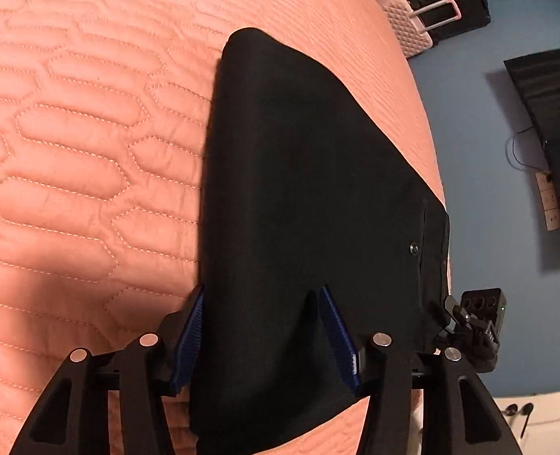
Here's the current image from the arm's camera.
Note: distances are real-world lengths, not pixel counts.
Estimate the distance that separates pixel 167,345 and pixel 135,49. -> Roughly 5.2 in
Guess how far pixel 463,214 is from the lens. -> Roughly 34.1 in
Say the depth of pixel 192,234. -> Roughly 4.1 in
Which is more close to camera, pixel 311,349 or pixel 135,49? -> Pixel 135,49
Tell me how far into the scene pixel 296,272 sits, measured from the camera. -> Roughly 5.2 in
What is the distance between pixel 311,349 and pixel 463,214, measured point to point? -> Roughly 42.4 in
